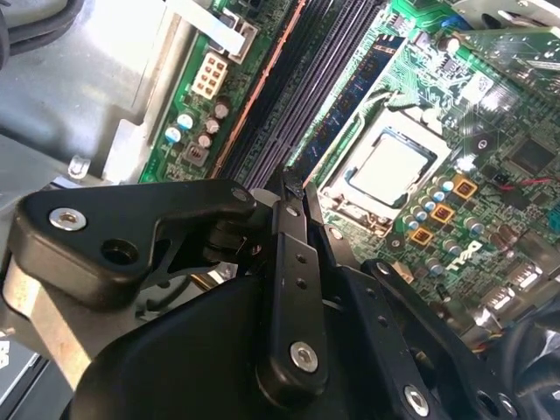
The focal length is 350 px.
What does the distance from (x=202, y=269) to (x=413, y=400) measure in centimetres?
6.7

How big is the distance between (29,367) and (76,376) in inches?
5.00

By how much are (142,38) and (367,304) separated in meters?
0.172

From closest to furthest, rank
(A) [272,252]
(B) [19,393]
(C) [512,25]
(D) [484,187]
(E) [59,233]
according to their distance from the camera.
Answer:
1. (E) [59,233]
2. (A) [272,252]
3. (C) [512,25]
4. (B) [19,393]
5. (D) [484,187]

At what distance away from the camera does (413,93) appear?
0.175 m

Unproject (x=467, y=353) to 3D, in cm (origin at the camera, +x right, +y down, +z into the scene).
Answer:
(4.9, 3.8, 8.9)

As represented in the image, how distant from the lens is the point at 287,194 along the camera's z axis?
13.7 centimetres

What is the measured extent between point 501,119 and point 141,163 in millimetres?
200

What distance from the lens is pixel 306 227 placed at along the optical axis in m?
0.129

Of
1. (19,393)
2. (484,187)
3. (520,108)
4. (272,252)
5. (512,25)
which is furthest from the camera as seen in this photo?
(484,187)

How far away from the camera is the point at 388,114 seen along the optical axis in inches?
6.98

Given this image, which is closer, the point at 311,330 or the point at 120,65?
the point at 311,330

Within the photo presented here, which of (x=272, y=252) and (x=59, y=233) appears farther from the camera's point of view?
(x=272, y=252)

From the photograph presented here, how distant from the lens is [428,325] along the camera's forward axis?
0.096m

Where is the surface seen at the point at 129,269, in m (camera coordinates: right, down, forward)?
(-0.029, 0.012, 0.068)

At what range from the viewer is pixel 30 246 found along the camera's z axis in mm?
64

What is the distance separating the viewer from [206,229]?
0.104 meters

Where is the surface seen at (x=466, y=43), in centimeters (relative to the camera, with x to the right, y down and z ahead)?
(8.4, -7.5, 15.4)

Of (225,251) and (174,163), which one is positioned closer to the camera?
(225,251)

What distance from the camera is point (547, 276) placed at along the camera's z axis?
8.12 inches

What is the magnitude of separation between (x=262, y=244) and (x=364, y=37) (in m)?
0.116

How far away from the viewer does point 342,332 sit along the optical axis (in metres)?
0.083

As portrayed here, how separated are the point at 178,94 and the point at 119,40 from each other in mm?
44
